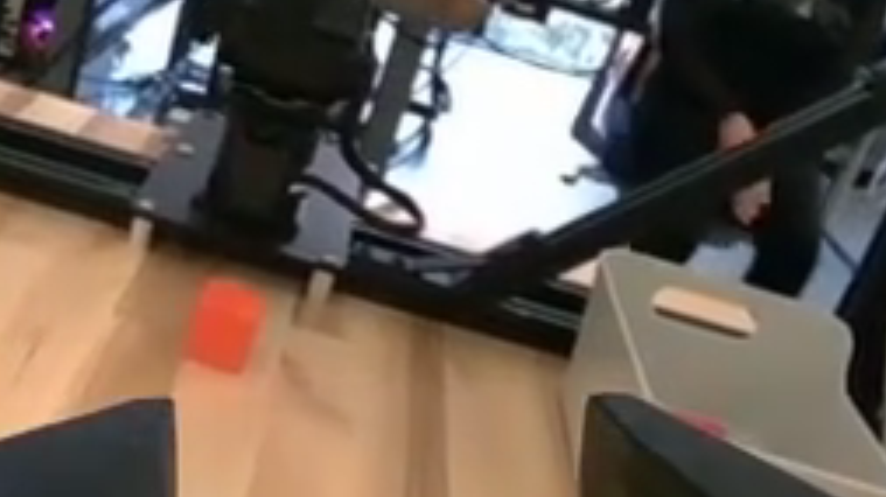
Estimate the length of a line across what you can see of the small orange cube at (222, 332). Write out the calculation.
Real size ≈ 4.4 cm
Endpoints: (211, 366), (239, 283)
Apparent size = √((239 − 211)² + (366 − 283)²) = 88 px
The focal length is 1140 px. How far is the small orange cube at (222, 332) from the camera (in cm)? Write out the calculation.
Depth = focal length × real size / apparent size = 1140 × 4.4 / 88 = 57.0 cm
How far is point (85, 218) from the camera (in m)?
0.674
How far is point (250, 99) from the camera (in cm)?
63.5
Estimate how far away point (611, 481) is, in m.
0.097
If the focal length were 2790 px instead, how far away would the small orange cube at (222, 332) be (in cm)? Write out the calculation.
Depth = focal length × real size / apparent size = 2790 × 4.4 / 88 = 139.5 cm
